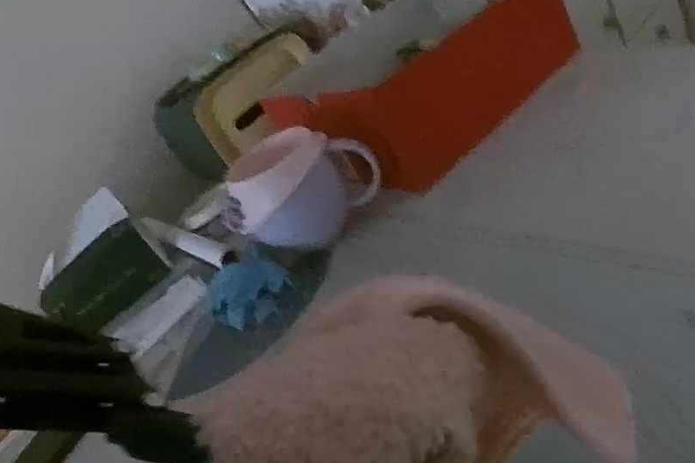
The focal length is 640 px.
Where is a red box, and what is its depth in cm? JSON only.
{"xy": [501, 32], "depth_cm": 56.9}
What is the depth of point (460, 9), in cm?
72.0
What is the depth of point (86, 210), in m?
0.698
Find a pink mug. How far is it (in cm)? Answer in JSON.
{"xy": [289, 188], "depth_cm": 52.2}
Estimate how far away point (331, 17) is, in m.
0.756
